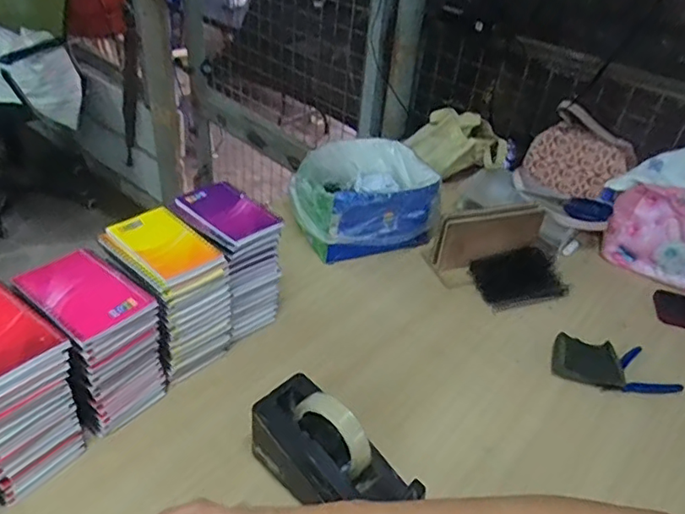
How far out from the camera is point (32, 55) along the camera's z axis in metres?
2.391

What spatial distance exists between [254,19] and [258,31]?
0.143ft

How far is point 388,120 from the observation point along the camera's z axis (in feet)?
4.897

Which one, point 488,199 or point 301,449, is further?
point 488,199

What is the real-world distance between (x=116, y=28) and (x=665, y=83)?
7.648 feet

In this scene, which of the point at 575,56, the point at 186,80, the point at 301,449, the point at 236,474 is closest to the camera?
the point at 301,449

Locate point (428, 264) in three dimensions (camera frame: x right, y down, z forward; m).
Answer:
(0.160, 0.013, 1.015)

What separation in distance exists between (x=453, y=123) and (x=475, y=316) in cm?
50.3

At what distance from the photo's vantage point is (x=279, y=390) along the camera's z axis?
631mm

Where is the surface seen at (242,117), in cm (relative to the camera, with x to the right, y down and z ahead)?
(-37.3, -52.0, 205.1)

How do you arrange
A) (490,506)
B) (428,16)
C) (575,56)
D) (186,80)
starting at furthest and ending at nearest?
(186,80)
(428,16)
(575,56)
(490,506)

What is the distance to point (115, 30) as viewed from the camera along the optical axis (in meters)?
2.528

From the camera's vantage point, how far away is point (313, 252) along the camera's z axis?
3.266 ft

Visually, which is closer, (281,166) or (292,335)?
(292,335)

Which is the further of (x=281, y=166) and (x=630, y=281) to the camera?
(x=281, y=166)

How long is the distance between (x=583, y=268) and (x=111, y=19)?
2.410 metres

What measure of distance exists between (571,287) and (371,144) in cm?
47.3

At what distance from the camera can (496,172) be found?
123.8 cm

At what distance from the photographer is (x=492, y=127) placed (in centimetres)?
134.7

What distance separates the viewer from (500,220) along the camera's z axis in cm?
103.5

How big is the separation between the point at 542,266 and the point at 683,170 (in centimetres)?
37.2

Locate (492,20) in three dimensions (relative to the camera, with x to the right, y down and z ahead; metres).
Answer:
(0.332, -0.525, 1.218)

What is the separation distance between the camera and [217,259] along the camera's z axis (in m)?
0.673
